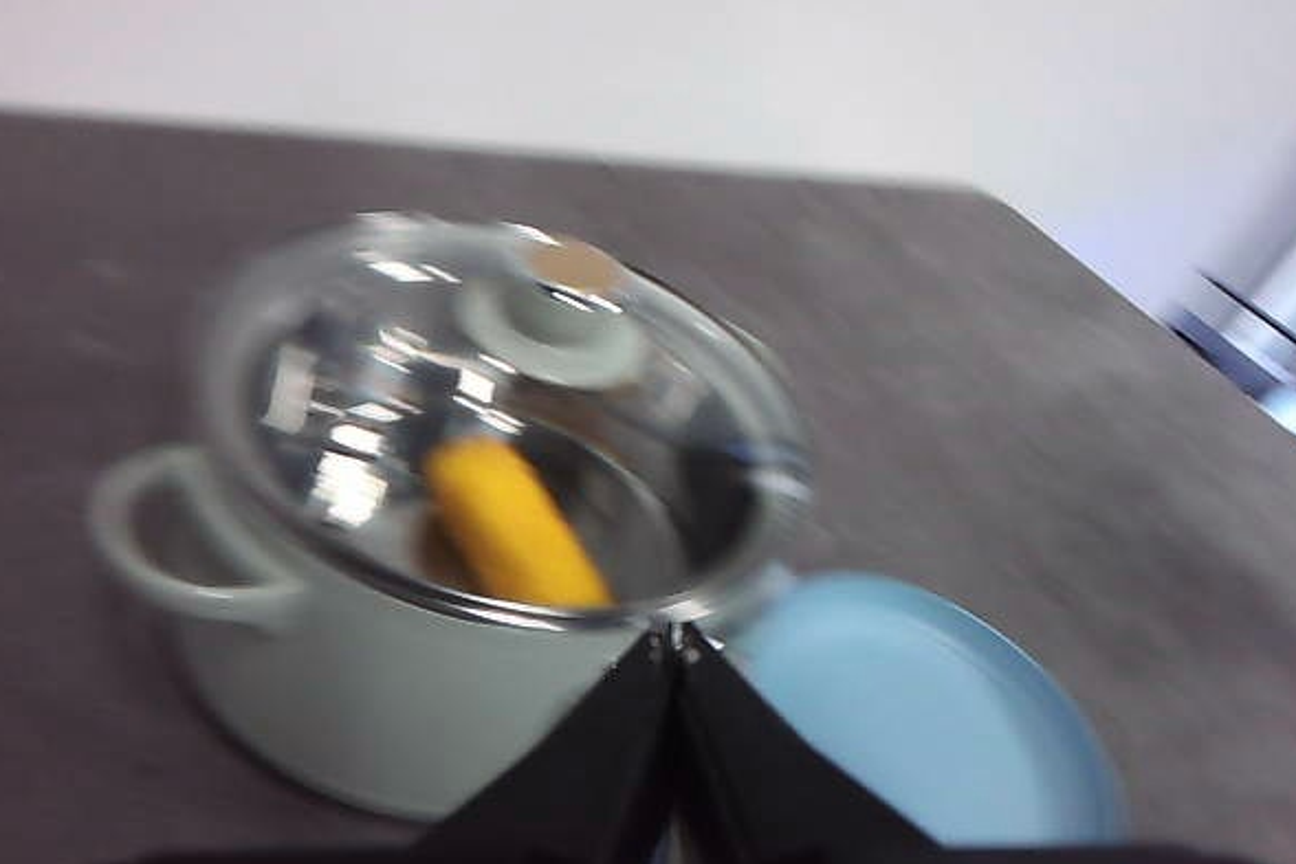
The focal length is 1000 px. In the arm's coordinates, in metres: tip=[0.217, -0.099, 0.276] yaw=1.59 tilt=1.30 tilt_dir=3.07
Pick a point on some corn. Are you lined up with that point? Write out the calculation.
Corn: pixel (518, 526)
Spot straight below the gripper: below the image
Gap right in the image ≈ -0.011 m
Gap up in the image ≈ 0.217 m
Image right, in the arm's axes = (cos(yaw), sin(yaw)) = (cos(1.59), sin(1.59)) = (-0.019, 1.000)
Image up, in the arm's axes = (-sin(yaw), cos(yaw)) = (-1.000, -0.019)
Move = gap right · image right + gap up · image up = -0.011 · (-0.019, 1.000) + 0.217 · (-1.000, -0.019) = (-0.217, -0.015) m
Goal = tip + move = (0.217, -0.099) + (-0.217, -0.015) = (0.000, -0.114) m
Distance to move = √((-0.217)² + (-0.015)²) = 0.218 m
Lined up (within 0.02 m)? 0.218 ≥ 0.02, so no
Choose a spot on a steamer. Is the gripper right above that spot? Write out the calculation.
Steamer: pixel (438, 588)
Spot straight below the gripper: below the image
Gap right in the image ≈ -0.034 m
Gap up in the image ≈ 0.124 m
Image right, in the arm's axes = (cos(yaw), sin(yaw)) = (cos(1.59), sin(1.59)) = (-0.019, 1.000)
Image up, in the arm's axes = (-sin(yaw), cos(yaw)) = (-1.000, -0.019)
Move = gap right · image right + gap up · image up = -0.034 · (-0.019, 1.000) + 0.124 · (-1.000, -0.019) = (-0.123, -0.036) m
Goal = tip + move = (0.217, -0.099) + (-0.123, -0.036) = (0.094, -0.135) m
Distance to move = √((-0.123)² + (-0.036)²) = 0.128 m
Lined up (within 0.02 m)? 0.128 ≥ 0.02, so no
